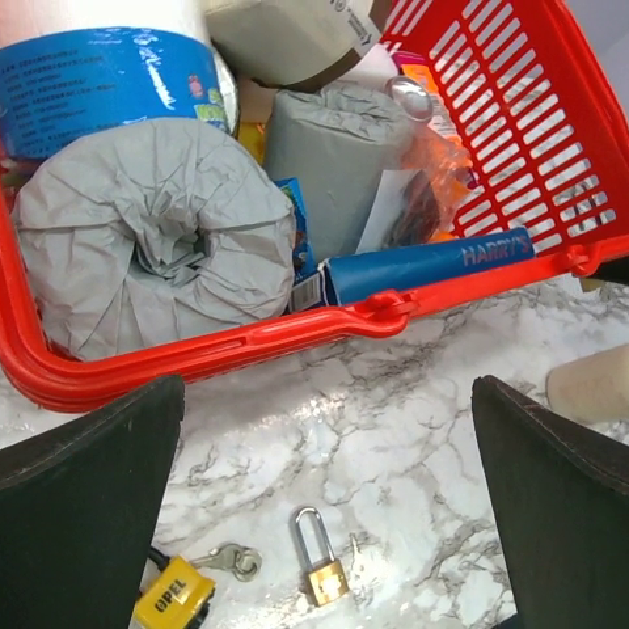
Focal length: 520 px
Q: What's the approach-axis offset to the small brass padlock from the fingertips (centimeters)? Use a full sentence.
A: Along where the gripper points, the separation between its tips and the small brass padlock is 2.4 cm.
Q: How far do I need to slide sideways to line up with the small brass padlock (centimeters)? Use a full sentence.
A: In the left-right direction, the small brass padlock is displaced from the claw by 1.2 cm left.
